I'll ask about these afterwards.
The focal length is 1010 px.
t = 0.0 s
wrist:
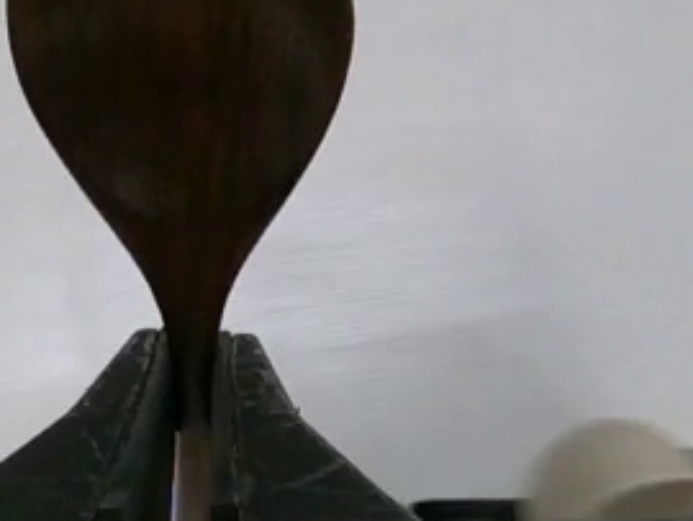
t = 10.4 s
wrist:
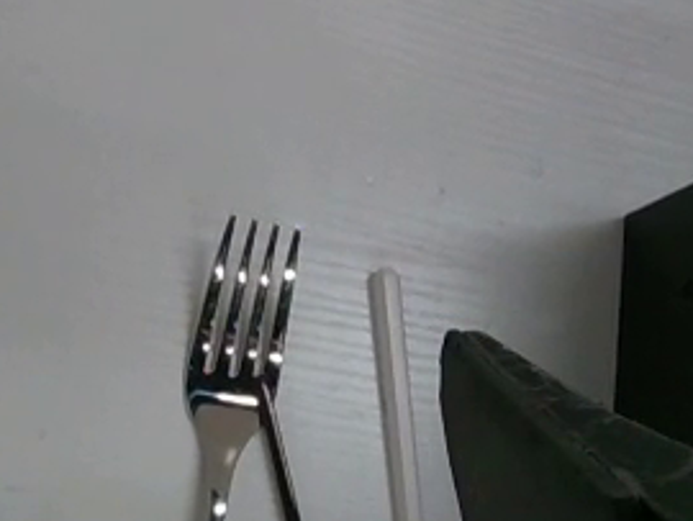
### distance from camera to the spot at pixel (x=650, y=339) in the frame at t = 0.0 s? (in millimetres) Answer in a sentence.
The spot at pixel (x=650, y=339) in the frame at t = 0.0 s lies at roughly 488 millimetres from the camera.

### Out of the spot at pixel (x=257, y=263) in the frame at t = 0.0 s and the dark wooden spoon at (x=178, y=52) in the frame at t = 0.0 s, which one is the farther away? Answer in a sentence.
Of the pair the spot at pixel (x=257, y=263) in the frame at t = 0.0 s and the dark wooden spoon at (x=178, y=52) in the frame at t = 0.0 s, the one farther out is the spot at pixel (x=257, y=263) in the frame at t = 0.0 s.

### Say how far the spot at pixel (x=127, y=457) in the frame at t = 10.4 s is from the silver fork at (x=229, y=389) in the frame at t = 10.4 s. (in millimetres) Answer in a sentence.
The silver fork at (x=229, y=389) in the frame at t = 10.4 s lies at a distance from the spot at pixel (x=127, y=457) in the frame at t = 10.4 s of about 34 millimetres.

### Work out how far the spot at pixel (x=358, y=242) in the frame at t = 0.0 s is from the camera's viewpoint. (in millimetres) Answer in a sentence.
The distance from the camera to the spot at pixel (x=358, y=242) in the frame at t = 0.0 s is 432 millimetres.

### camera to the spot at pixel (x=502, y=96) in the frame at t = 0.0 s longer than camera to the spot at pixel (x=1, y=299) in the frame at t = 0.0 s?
Yes

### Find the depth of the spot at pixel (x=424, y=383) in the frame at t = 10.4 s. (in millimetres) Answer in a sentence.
From where the picture was taken, the spot at pixel (x=424, y=383) in the frame at t = 10.4 s is about 300 millimetres away.

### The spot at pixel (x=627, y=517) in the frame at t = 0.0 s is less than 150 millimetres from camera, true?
No

